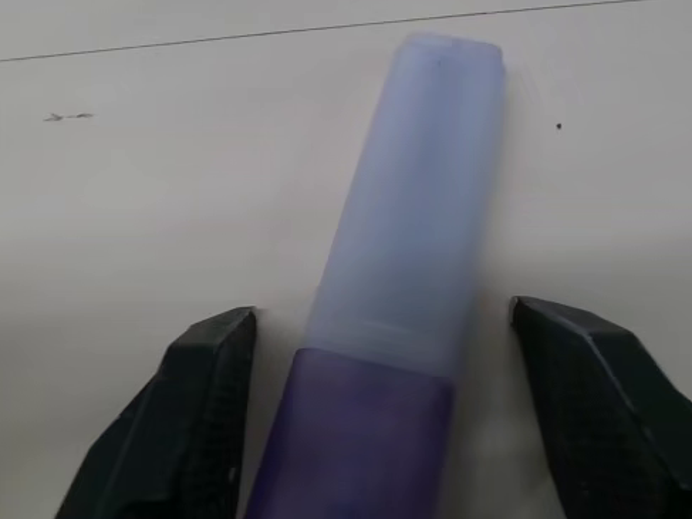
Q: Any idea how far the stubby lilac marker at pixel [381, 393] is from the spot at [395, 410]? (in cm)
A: 0.3 centimetres.
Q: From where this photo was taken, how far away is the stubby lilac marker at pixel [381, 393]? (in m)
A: 0.083 metres.
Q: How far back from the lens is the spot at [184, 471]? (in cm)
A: 6.0 centimetres.
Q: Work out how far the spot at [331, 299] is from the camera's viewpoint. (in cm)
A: 9.4 centimetres.
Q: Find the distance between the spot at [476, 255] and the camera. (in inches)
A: 4.2 inches.
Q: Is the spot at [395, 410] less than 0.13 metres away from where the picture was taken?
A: Yep.
